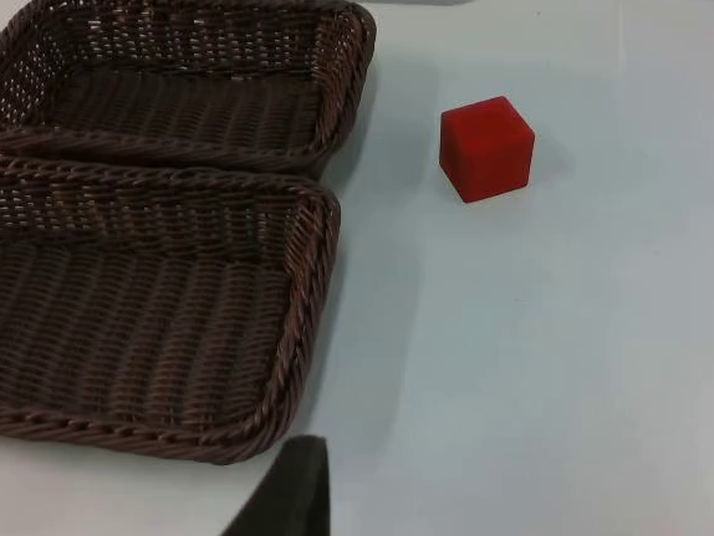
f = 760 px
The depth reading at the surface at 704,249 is 49.8 cm.
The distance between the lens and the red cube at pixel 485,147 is 51.1 cm.
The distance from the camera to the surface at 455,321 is 47.3 cm.
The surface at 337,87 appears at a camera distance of 54.6 cm.
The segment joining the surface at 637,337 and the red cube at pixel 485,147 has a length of 15.8 cm.
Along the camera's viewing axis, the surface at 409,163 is 57.5 cm out.
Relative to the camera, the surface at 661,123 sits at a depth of 58.4 cm.
